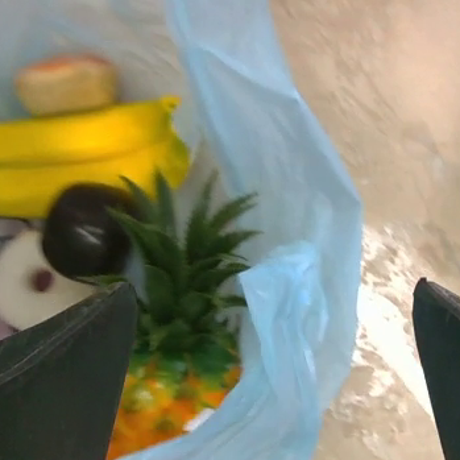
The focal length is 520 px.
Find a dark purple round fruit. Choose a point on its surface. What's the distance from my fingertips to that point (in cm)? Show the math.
Where the fingertips would meet: pixel (271, 289), depth ≈ 14.9 cm
Dark purple round fruit: pixel (83, 241), depth ≈ 29.1 cm
Ahead = object depth − fingertip depth = 29.1 − 14.9 = 14.2 cm
Right of the fingertips ≈ -10.7 cm
Down from the fingertips ≈ -0.9 cm
Straight-line distance = √(ahead² + right² + down²) = √(14.2² + (-10.7)² + (-0.9)²) = 17.8 cm
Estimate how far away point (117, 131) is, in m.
0.327
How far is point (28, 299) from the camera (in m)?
0.360
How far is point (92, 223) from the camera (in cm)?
29.2
